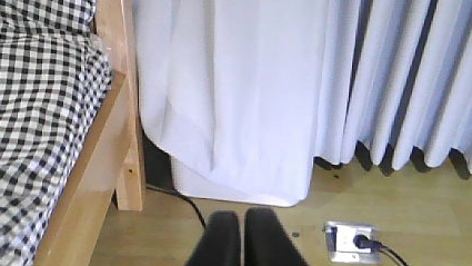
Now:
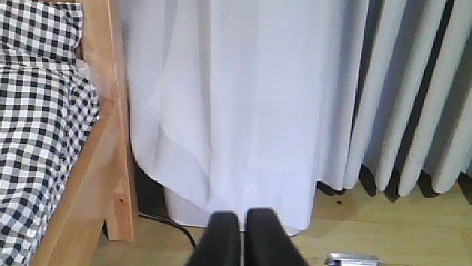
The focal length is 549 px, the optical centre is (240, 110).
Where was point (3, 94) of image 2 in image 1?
[26, 59]
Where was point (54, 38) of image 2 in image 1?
[70, 12]
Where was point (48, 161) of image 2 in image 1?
[68, 119]
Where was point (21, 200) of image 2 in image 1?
[46, 151]
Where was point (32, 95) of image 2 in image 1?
[52, 60]
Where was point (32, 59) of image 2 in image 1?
[50, 31]
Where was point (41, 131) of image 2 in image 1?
[61, 93]
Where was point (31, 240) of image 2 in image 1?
[55, 187]
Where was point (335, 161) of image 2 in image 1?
[332, 137]
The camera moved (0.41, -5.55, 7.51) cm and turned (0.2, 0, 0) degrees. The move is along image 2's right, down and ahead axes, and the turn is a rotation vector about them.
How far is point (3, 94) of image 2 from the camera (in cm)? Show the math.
In image 1: (26, 59)
Lens distortion: small
Corrected for the turn = (26, 59) rotated by (-0.2, 0, 0) degrees = (26, 61)
Parallax in y = 61 − 94 = -33 px
Pixels from centre = 61 − 110 = -49 px
Depth = (focal length × move down − pixels from centre × move ahead) / parallax = (549 × (-5.55) − (-49) × 7.51) / (-33) = (-3046.95 − (-367.99)) / (-33) = -2678.96 / (-33) = 81.2 cm
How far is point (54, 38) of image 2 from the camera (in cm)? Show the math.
In image 1: (70, 12)
Lens distortion: small
Corrected for the turn = (70, 12) rotated by (-0.2, 0, 0) degrees = (70, 14)
Parallax in y = 14 − 38 = -24 px
Pixels from centre = 14 − 110 = -96 px
Depth = (focal length × move down − pixels from centre × move ahead) / parallax = (549 × (-5.55) − (-96) × 7.51) / (-24) = (-3046.95 − (-720.96)) / (-24) = -2325.99 / (-24) = 96.9 cm
